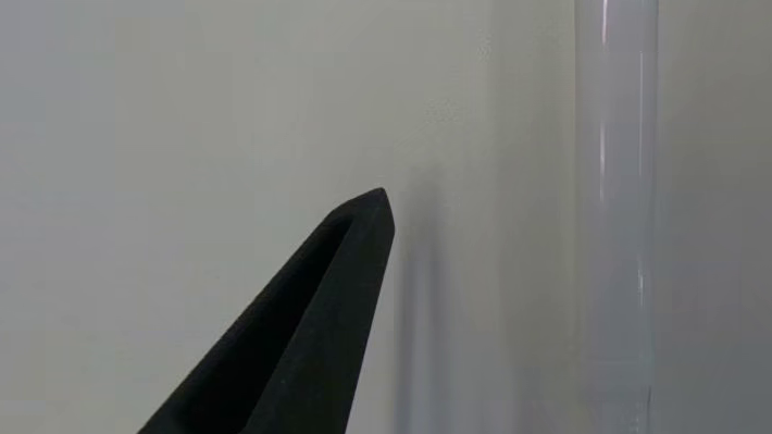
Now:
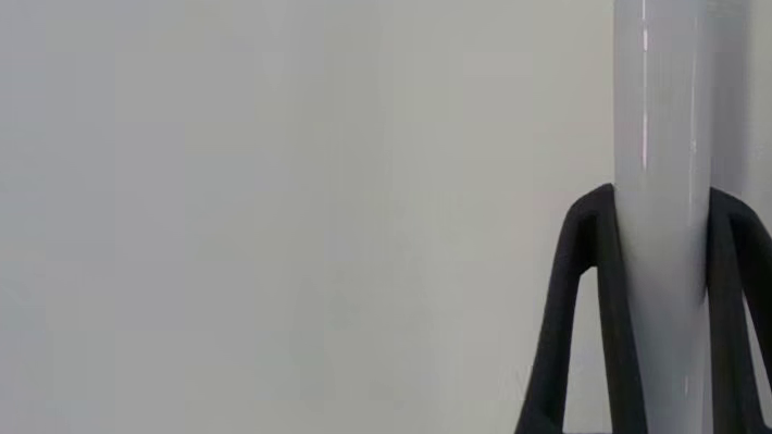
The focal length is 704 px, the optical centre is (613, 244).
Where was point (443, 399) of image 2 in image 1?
[106, 293]
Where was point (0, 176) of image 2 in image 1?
out of view
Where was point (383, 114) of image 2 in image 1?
out of view
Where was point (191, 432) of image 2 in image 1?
out of view
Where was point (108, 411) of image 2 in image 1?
out of view
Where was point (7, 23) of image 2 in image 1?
out of view
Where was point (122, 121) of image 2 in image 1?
out of view
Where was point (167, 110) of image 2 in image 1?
out of view
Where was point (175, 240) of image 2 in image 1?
out of view
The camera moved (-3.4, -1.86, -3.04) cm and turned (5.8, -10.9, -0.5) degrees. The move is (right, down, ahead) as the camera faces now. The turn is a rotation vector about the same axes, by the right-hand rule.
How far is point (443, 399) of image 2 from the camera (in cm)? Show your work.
Match in image 1: (106, 293)
Lens distortion: small
Without the rotation = (106, 293) rotated by (-5.8, 10.9, 0.5) degrees = (282, 353)
Disparity in x = 282 - 443 = -161 px
Pixels from centre = 282 - 613 = -331 px
Depth = (focal length · move right - pixels from centre · move ahead) / disparity = (704 · (-3.4) - (-331) · (-3.04)) / (-161) = (-2393.6 - 1006.24) / (-161) = -3399.84 / (-161) = 21.1 cm
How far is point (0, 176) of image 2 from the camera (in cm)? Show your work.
Match in image 1: out of view, so can't triangulate
Depth by eye ≈ 22.7 cm
